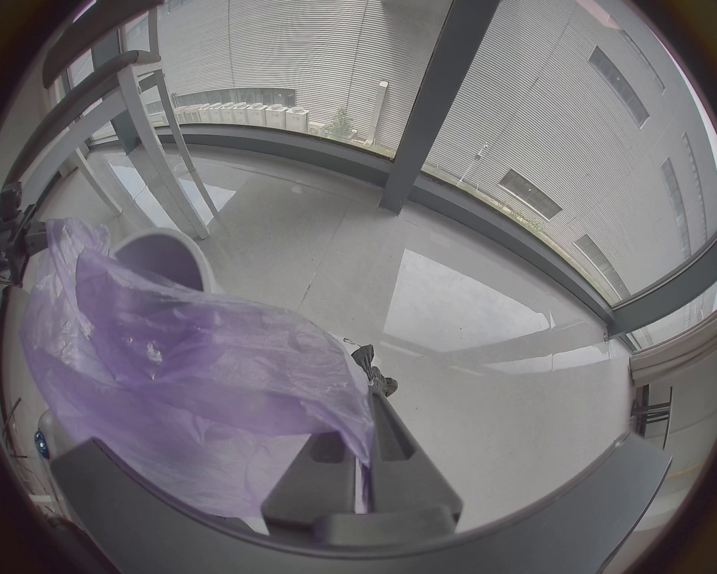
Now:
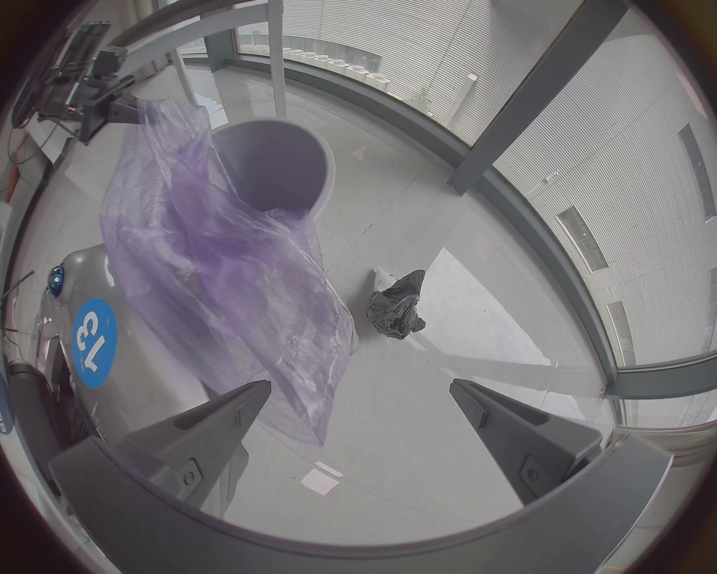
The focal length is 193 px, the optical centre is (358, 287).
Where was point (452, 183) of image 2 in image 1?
[385, 204]
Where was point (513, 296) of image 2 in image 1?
[486, 299]
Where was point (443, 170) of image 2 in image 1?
[372, 193]
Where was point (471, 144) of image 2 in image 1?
[392, 154]
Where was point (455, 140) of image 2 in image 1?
[376, 158]
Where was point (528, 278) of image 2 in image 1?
[496, 272]
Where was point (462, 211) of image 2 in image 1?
[404, 231]
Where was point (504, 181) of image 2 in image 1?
[436, 181]
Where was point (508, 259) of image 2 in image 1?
[468, 262]
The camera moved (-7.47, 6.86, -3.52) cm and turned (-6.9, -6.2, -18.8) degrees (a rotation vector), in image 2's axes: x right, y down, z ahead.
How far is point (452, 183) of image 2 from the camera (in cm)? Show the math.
In image 1: (385, 204)
Lens distortion: too large to triangulate
Estimated depth ≈ 50.2 cm
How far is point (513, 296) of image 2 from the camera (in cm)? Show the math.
In image 1: (486, 299)
Lens distortion: too large to triangulate
Estimated depth ≈ 46.5 cm
